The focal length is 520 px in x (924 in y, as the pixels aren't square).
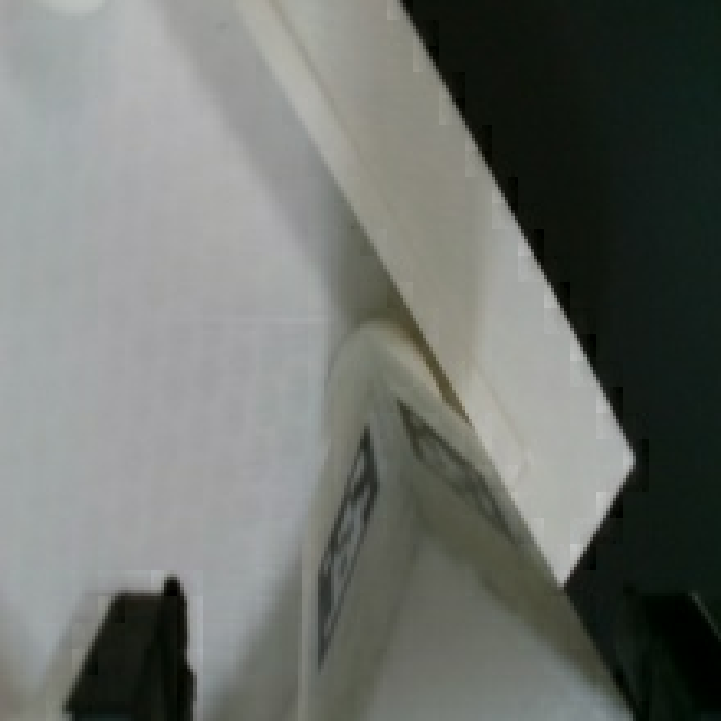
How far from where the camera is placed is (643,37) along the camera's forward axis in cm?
14.8

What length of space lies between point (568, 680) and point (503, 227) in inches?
2.87

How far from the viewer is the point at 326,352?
0.152 metres

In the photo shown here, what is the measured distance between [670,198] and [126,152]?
0.514 ft

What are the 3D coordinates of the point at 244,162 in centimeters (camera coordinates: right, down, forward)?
(-3.2, -3.1, 14.5)

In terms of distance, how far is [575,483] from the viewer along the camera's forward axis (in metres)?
0.134

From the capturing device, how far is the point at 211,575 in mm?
158

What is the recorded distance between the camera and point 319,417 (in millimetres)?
154

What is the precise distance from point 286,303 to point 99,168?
0.180ft

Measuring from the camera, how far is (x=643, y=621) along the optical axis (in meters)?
0.078

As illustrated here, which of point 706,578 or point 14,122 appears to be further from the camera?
point 706,578

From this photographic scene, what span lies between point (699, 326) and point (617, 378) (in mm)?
26

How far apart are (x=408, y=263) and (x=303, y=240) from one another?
36 millimetres

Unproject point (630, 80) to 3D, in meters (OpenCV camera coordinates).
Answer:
(0.078, -0.045, 0.149)

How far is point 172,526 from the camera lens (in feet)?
0.512

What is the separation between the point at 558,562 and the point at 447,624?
0.276 feet

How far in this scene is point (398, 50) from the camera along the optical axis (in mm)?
119

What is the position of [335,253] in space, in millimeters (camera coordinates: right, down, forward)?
(-7, -17, 149)

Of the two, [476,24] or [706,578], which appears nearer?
[476,24]

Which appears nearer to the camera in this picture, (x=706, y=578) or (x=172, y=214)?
(x=172, y=214)

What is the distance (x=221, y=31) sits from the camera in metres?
0.141
